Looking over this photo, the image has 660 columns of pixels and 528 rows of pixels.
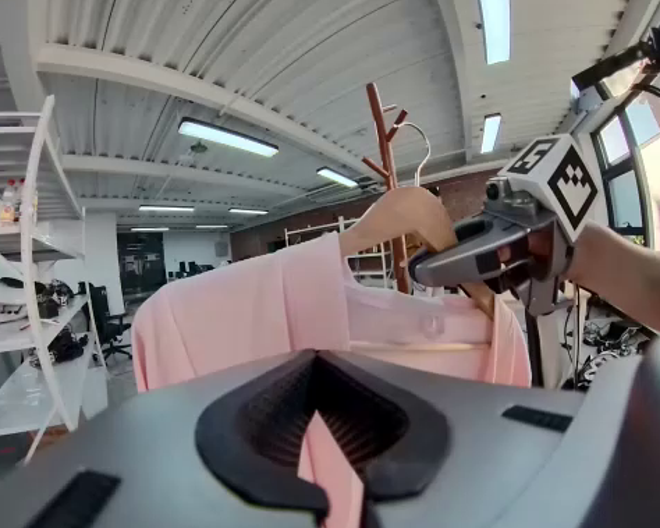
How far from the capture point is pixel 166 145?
2120 millimetres

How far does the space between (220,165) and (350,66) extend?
2.611m

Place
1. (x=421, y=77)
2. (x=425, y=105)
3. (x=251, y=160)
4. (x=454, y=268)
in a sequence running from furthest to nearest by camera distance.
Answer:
(x=251, y=160) → (x=425, y=105) → (x=421, y=77) → (x=454, y=268)

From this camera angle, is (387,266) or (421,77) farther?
(387,266)

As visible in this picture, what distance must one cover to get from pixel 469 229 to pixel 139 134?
3.217 m

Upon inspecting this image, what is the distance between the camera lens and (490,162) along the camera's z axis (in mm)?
3617

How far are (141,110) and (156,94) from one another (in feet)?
1.087

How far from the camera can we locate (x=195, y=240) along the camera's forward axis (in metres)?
4.904

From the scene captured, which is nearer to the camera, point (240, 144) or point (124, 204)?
point (240, 144)

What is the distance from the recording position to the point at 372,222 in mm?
187

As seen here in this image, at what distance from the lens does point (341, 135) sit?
9.449 ft

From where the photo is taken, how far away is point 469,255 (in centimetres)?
16.1

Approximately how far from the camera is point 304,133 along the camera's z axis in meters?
2.474

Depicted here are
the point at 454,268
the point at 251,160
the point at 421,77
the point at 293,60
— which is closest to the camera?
the point at 454,268

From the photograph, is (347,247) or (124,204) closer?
(347,247)

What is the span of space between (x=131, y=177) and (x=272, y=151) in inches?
108.05

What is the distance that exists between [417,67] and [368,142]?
1700 millimetres

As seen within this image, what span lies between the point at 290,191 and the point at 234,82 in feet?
10.251

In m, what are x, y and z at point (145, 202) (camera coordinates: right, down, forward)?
(-4.077, -1.322, 3.581)

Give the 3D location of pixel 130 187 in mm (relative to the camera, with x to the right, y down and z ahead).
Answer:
(-3821, -1434, 2897)

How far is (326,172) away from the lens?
10.695ft

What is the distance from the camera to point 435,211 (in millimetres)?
187

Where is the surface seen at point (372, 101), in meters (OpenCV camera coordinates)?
(0.136, -0.493, 0.533)
